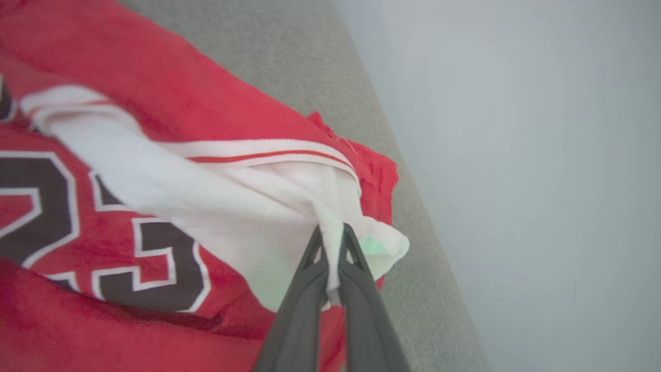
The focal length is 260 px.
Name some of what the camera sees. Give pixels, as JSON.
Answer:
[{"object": "garment", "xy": [155, 129]}]

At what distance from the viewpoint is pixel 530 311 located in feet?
1.03

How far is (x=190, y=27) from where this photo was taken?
0.641 feet

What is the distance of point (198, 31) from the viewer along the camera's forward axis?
0.645ft

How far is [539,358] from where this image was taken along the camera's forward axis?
308 mm

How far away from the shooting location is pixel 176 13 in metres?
0.20
